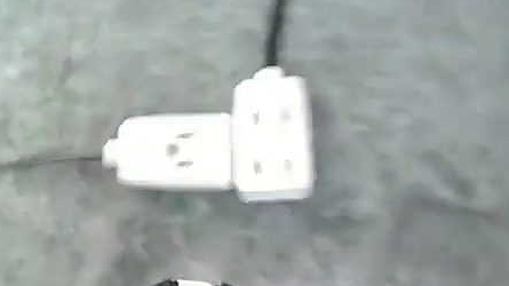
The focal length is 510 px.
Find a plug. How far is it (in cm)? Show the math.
Position in the image: (270, 118)
Endpoints: (267, 68), (275, 200)
Apparent span = sqrt((275 - 267)**2 + (200 - 68)**2) = 132 px
Real span ~ 5.8 cm
Distance from the camera = focal length * real span / apparent span = 510 * 5.8 / 132 = 22.4 cm
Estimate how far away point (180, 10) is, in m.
0.243
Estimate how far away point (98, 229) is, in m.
0.235
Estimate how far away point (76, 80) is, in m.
0.246
